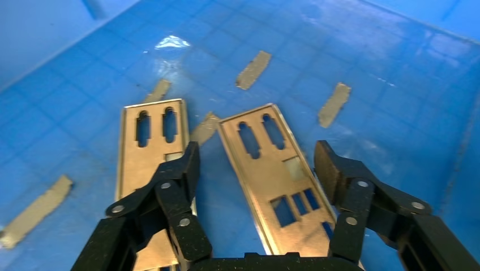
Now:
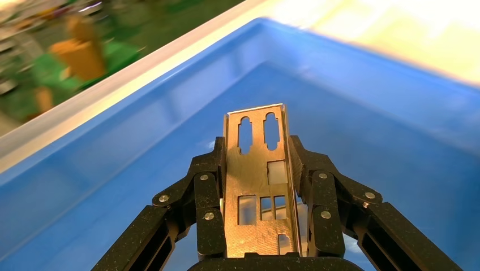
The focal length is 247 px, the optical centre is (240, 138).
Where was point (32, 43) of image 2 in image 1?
out of view
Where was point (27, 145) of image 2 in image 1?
out of view
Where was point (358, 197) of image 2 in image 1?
on the gripper
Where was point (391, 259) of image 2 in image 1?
on the gripper
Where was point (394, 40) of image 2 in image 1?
out of view
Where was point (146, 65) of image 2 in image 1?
out of view
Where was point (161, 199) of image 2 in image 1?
on the gripper
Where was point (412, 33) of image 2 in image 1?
out of view
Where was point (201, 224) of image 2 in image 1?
on the gripper
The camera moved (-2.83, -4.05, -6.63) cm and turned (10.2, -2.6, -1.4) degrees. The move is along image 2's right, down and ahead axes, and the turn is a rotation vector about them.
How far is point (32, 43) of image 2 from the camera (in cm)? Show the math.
In image 1: out of view, so can't triangulate
Estimated depth ≈ 212.7 cm
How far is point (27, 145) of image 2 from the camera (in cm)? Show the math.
In image 1: out of view, so can't triangulate
Estimated depth ≈ 28.2 cm
